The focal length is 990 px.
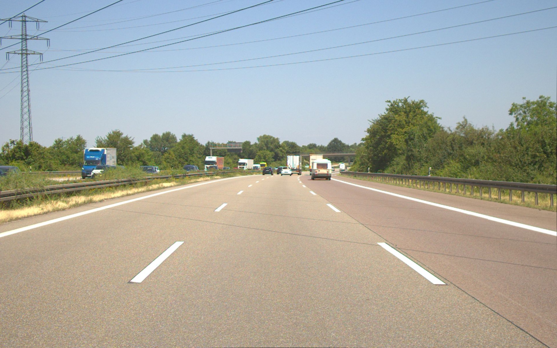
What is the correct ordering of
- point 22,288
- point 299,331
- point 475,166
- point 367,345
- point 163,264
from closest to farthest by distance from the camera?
point 367,345, point 299,331, point 22,288, point 163,264, point 475,166

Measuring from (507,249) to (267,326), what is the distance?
30.5 feet

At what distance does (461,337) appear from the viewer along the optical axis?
8.72 m

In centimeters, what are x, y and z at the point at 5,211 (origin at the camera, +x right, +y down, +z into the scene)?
(-733, 111, 2686)

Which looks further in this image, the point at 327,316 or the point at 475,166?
the point at 475,166

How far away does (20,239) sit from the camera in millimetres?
19383

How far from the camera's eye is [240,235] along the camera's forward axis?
68.1 ft

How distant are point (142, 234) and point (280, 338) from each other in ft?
40.7

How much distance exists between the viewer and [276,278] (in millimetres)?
13073

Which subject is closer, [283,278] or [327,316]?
[327,316]

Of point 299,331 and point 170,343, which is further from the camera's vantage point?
point 299,331

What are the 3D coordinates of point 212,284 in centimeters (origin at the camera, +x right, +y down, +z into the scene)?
(-80, 142, 1245)

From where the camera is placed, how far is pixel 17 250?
56.7 feet

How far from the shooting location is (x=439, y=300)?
1109 cm

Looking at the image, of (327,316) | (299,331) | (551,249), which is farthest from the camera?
(551,249)

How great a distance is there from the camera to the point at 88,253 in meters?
16.7

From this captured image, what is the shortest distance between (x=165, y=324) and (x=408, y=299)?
299 centimetres

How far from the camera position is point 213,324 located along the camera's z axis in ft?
31.1

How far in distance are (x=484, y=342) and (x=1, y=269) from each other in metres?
8.11

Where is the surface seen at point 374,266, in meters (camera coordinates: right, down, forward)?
(1.45, 1.40, 14.67)

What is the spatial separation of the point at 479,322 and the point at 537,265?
5487mm

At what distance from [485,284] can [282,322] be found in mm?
3985

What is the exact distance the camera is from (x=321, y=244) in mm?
18577
